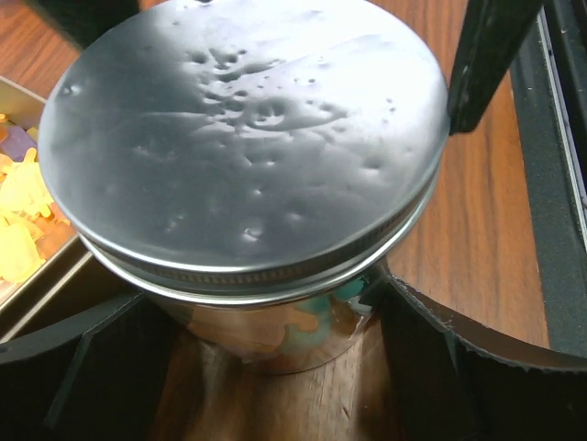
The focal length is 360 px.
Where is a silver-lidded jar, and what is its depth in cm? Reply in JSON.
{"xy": [241, 151], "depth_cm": 6.6}
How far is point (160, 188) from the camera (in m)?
0.063
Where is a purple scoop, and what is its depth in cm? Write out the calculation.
Pixel: (16, 142)
Edge pixels: (7, 154), (25, 132)
Apparent size = sqrt((25 - 7)^2 + (154 - 132)^2) = 28 px
True size: about 1.5 cm
Depth = focal length * true size / apparent size = 360 * 1.5 / 28 = 19.3 cm
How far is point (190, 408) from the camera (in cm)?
13.2
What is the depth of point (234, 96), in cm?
7.3
